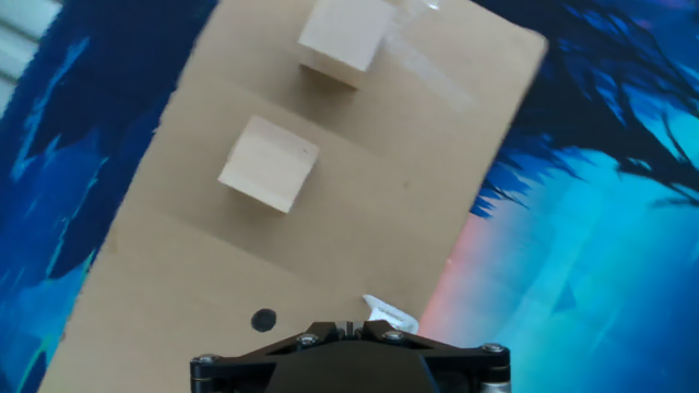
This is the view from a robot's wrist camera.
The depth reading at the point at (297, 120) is 45.1cm.
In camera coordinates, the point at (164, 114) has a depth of 44.3cm.
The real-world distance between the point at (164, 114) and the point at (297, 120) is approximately 11.8cm.
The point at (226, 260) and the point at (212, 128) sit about 12.0cm from each other.
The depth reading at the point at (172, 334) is 44.1cm.
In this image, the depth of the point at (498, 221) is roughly 47.5cm.
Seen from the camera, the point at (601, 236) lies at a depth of 48.6cm.
